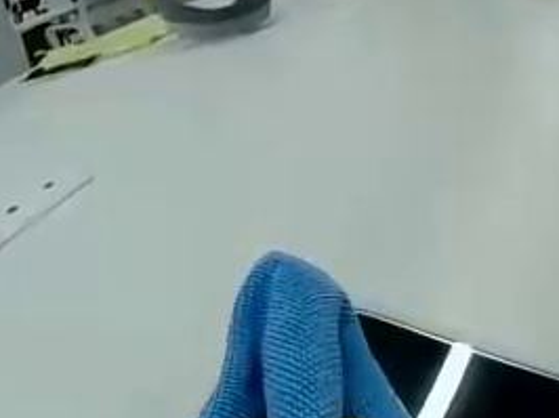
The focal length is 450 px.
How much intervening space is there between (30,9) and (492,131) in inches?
170.39

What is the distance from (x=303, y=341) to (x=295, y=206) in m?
0.13

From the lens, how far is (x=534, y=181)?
22.3 cm

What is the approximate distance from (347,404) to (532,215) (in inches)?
5.83

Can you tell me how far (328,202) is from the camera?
0.23 meters

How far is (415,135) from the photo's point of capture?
0.28 m

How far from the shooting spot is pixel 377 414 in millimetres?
116

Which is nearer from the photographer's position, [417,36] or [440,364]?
[440,364]

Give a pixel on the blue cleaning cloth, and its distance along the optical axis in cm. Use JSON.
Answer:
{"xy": [299, 372], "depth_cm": 10.5}

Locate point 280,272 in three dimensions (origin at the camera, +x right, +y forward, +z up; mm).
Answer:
(0, 145, -21)

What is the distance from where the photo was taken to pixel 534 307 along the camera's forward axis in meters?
0.15

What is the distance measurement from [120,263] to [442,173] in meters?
0.18

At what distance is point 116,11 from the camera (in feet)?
7.45

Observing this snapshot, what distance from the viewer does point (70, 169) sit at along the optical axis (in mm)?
325

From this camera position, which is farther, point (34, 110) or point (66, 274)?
point (34, 110)

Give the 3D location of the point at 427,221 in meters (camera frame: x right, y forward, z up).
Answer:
(0.072, 0.209, -0.006)

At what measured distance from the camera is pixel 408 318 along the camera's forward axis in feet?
0.54

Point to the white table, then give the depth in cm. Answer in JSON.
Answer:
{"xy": [478, 162], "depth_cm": 24.5}

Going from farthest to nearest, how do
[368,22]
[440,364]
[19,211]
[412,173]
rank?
1. [368,22]
2. [19,211]
3. [412,173]
4. [440,364]
